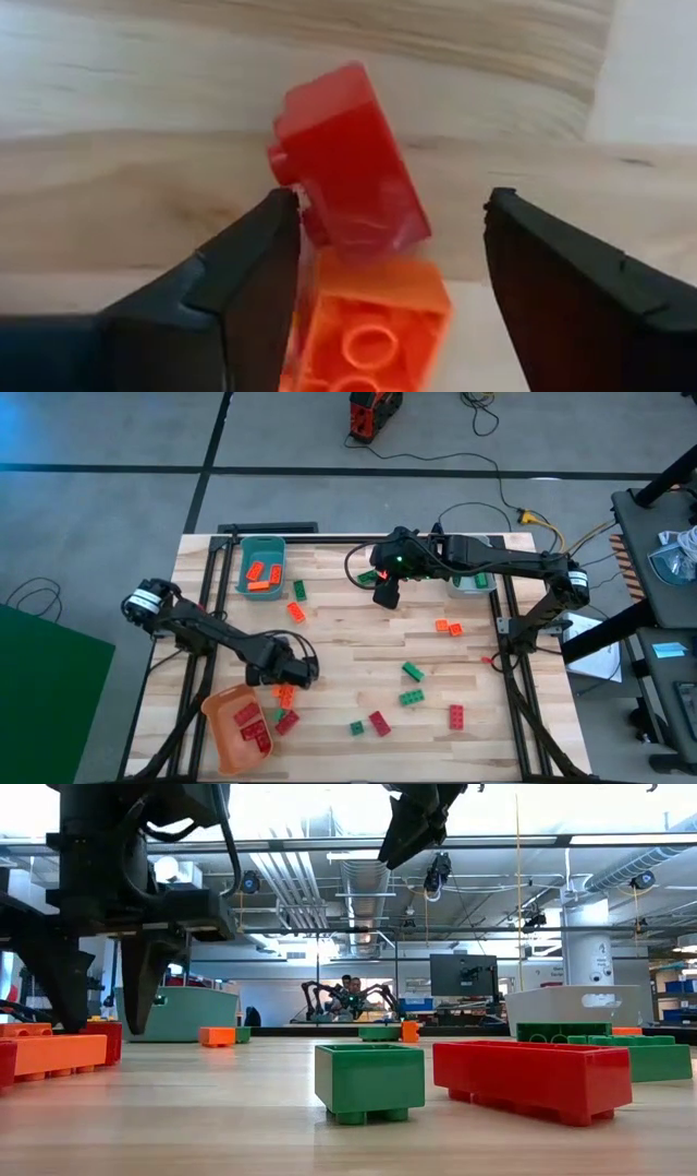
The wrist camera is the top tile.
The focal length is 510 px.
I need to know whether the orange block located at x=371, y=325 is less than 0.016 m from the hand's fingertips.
no
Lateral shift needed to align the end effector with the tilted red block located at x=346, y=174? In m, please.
0.010 m left
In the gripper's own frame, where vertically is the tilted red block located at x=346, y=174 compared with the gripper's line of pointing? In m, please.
0.010 m up
